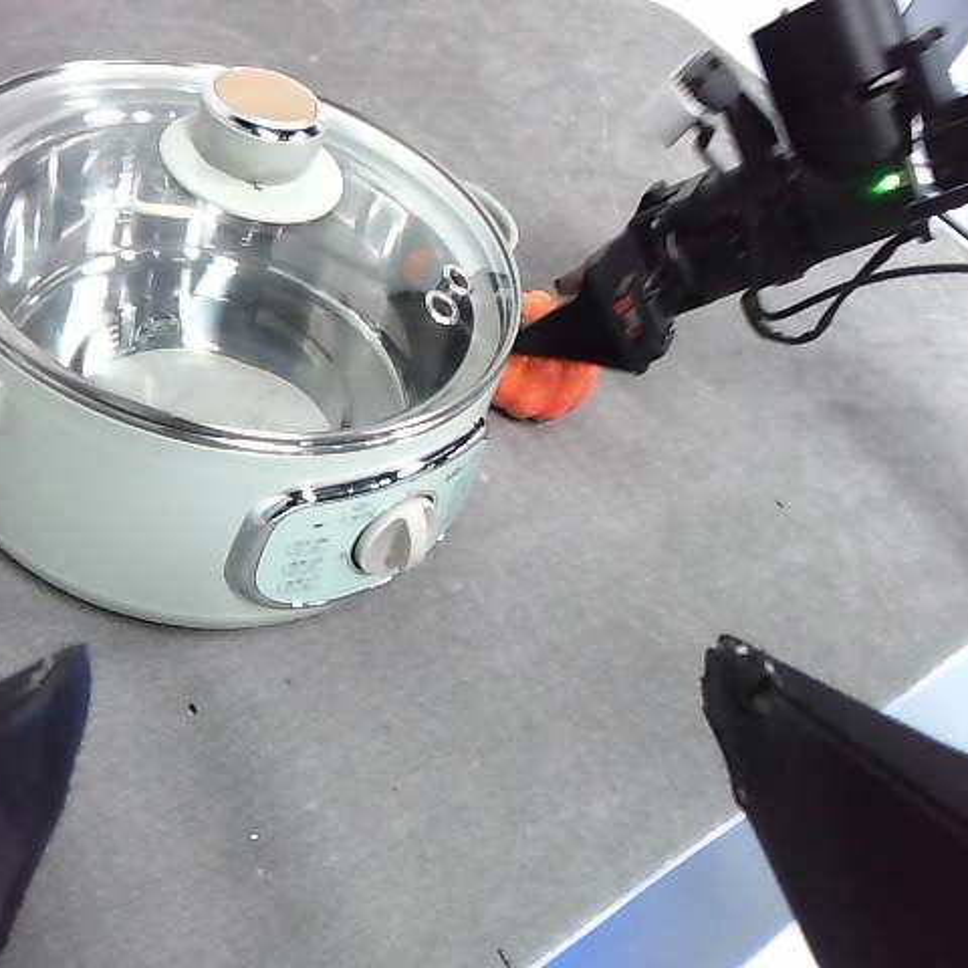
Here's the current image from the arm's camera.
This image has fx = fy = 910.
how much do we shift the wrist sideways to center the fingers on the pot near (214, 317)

Left by 4.0 inches.

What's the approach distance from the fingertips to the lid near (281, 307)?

15.0 inches.

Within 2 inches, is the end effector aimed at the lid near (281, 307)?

No.

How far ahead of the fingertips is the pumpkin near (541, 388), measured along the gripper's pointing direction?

16.1 inches.

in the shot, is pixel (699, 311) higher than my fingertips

Yes.

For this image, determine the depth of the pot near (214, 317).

19.6 inches.

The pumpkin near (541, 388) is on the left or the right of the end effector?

Right.

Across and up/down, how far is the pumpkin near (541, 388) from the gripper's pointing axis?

Right by 3.2 inches, then down by 2.5 inches.

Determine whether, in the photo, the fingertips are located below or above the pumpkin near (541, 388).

Below.

